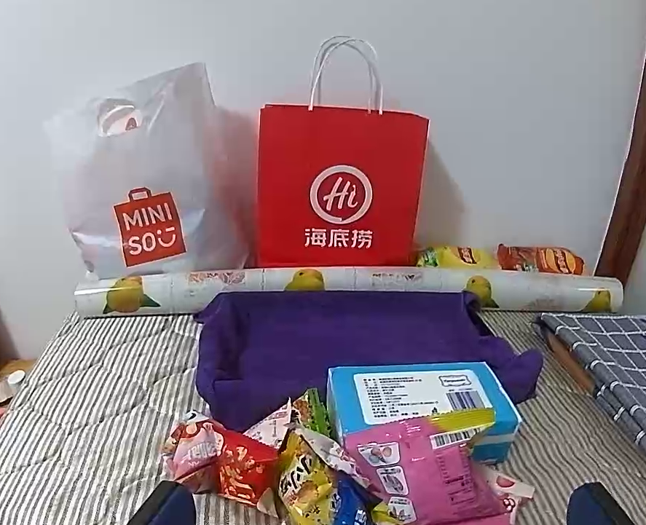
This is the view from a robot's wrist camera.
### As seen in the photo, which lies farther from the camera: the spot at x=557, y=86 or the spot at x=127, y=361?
The spot at x=557, y=86

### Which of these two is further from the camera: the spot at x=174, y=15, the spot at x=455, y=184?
The spot at x=455, y=184

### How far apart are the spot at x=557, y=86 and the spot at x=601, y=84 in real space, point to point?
102 mm

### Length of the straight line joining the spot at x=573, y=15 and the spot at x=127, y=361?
871 mm

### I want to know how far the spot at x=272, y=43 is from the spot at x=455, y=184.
383 mm

